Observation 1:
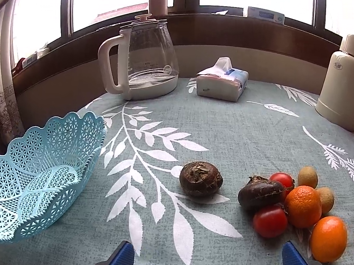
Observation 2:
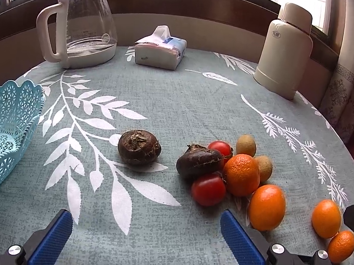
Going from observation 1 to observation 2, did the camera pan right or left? Right.
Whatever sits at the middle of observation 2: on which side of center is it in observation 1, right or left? Right.
